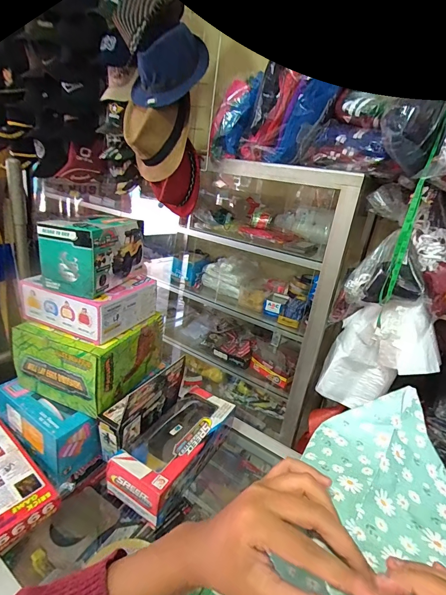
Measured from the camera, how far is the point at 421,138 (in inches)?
24.13

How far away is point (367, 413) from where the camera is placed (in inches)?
12.87

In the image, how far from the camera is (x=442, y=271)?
70.2cm

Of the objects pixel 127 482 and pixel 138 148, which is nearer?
pixel 127 482

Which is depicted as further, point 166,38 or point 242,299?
point 242,299

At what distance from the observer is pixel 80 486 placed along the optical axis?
626mm

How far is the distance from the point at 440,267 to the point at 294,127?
0.48 meters

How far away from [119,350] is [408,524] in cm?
35.7

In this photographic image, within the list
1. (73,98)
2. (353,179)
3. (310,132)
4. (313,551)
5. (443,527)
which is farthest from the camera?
(73,98)

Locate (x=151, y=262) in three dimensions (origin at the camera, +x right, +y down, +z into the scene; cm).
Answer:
(-63.4, -30.9, 283.9)

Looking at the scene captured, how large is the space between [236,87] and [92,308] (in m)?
0.76

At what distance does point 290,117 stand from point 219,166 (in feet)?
0.75

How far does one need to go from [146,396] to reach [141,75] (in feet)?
2.58

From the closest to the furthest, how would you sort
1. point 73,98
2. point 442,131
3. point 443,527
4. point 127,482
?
point 443,527
point 127,482
point 442,131
point 73,98

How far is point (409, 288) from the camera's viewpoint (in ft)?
2.32

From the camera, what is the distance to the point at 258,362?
1099 mm

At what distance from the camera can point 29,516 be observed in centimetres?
36.0

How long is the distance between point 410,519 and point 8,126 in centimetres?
172.6

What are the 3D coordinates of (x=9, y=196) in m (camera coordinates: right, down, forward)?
(-0.362, -0.170, 0.539)

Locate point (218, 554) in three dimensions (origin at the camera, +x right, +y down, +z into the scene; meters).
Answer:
(-0.003, 0.180, 0.224)

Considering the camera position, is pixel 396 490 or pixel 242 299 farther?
pixel 242 299

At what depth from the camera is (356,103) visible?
744mm

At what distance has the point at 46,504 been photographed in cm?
37.5
